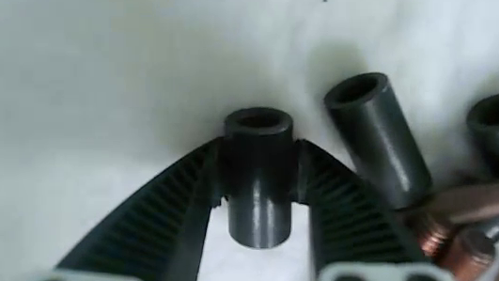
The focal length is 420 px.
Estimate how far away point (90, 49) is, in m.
0.116
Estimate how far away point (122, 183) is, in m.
0.127
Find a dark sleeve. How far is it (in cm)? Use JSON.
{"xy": [258, 205], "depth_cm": 11.8}
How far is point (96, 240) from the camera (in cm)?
8.8
